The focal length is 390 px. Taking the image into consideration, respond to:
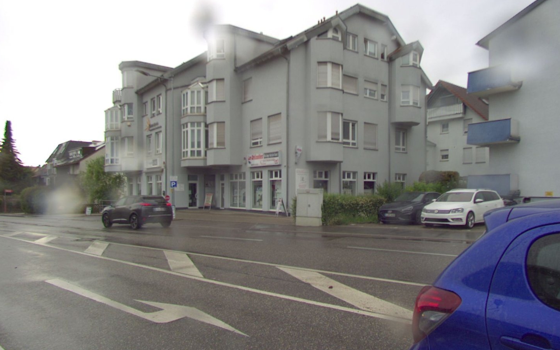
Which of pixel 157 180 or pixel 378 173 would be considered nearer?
pixel 378 173

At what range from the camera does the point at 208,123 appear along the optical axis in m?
26.5

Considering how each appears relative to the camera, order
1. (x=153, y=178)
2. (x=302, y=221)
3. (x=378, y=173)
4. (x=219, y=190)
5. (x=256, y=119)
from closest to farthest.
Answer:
(x=302, y=221) < (x=256, y=119) < (x=378, y=173) < (x=219, y=190) < (x=153, y=178)

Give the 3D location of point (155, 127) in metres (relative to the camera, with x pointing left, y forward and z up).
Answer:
(9.80, 30.81, 3.59)

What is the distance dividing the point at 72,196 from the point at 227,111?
3184 centimetres

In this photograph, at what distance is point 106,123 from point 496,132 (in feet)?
101

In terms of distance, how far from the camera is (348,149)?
81.6ft

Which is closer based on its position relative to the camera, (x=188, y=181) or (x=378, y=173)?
(x=378, y=173)

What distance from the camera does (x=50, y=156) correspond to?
78833mm

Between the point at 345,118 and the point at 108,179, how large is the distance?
1068 inches

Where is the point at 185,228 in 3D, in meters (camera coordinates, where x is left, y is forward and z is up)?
(4.38, 17.98, -2.41)

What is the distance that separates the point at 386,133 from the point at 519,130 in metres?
9.06

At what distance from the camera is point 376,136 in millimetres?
26742

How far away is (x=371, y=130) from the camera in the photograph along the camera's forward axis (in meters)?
26.4

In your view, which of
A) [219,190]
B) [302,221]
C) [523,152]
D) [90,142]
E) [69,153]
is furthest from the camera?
[90,142]

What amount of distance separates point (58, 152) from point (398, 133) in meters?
69.1

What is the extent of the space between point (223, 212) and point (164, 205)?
34.4 ft

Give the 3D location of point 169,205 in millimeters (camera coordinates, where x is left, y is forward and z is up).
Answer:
(4741, 16649, -1300)

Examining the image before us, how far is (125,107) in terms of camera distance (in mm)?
33312

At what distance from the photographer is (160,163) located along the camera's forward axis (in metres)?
29.6

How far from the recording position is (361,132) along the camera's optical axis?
2561 centimetres

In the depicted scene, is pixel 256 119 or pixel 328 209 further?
pixel 256 119

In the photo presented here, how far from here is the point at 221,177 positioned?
2927cm
